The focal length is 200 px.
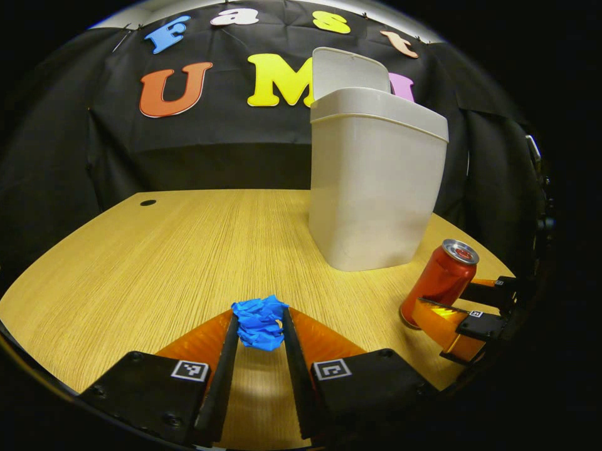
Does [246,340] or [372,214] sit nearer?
[246,340]

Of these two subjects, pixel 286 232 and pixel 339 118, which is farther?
pixel 286 232

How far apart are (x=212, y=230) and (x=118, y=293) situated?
215mm

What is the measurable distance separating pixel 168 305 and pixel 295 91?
752 millimetres

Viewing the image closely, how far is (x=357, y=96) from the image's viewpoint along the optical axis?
0.173 metres

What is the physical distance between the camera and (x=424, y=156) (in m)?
0.215

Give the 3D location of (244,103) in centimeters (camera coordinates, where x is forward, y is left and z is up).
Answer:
(53.3, 16.2, 46.8)

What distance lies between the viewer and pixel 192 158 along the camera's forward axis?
1.822 feet

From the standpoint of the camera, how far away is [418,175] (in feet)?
0.744

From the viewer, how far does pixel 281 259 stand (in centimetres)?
29.1

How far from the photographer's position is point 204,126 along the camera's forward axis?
52.8 centimetres

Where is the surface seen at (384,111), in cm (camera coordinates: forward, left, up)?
(17.9, -10.2, 14.4)

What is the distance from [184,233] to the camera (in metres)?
0.326

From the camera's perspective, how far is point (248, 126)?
56.6cm

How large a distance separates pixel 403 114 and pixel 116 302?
433 mm

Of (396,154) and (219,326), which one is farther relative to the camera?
(396,154)

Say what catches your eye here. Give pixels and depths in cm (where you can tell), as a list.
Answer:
- can (439, 282)
- bin (373, 181): 22.1 cm

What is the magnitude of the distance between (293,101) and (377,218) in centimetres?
57.7
